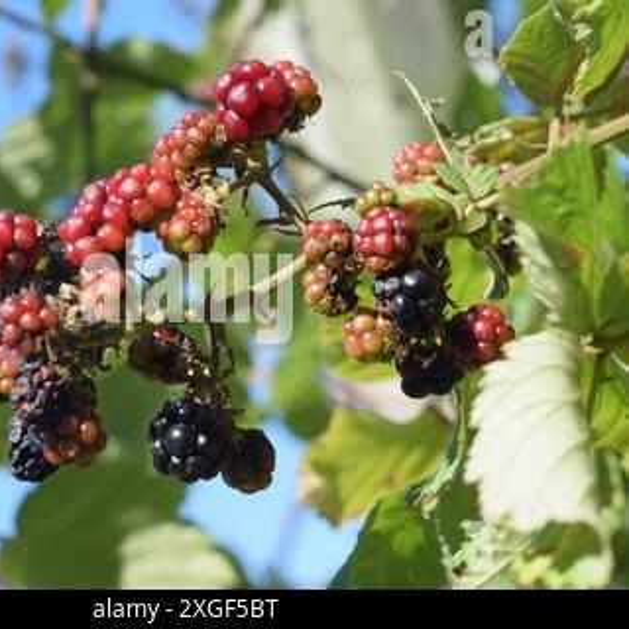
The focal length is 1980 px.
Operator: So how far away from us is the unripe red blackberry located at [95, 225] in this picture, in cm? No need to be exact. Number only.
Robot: 37
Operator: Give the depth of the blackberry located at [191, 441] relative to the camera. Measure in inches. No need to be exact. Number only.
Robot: 15
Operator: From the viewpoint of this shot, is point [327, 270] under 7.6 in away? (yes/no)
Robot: no
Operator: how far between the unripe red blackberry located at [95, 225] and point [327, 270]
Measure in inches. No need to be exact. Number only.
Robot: 2
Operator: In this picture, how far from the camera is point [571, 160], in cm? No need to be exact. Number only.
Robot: 34
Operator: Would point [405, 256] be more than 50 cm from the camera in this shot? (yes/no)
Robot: no
